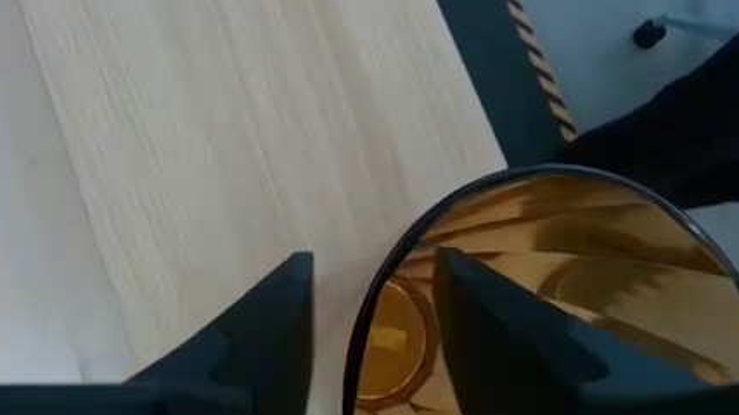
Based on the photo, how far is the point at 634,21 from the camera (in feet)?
4.582

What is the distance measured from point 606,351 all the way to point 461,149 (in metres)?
0.219

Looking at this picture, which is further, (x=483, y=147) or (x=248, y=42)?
(x=483, y=147)

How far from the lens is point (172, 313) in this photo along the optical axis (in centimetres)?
23.5

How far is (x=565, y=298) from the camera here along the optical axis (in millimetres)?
168

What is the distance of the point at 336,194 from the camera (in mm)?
262

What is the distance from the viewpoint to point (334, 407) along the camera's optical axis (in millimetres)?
246

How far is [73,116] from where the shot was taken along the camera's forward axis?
23.9 cm

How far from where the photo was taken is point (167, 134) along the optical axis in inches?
9.73

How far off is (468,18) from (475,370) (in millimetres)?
1286

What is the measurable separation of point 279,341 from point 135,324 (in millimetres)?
187

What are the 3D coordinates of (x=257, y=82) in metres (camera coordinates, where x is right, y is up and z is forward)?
(-0.054, 0.060, 0.262)

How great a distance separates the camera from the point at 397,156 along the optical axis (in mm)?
273

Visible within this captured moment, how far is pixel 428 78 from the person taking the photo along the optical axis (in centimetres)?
28.5

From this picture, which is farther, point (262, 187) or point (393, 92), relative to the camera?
point (393, 92)

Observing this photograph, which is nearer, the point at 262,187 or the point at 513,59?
the point at 262,187

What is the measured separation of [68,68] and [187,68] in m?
0.054

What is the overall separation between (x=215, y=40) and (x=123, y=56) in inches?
1.70

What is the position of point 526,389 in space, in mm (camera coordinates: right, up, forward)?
(19, -22, 71)

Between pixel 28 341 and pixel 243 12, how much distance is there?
19.0cm

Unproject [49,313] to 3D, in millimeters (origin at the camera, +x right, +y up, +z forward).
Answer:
(-156, -52, 263)
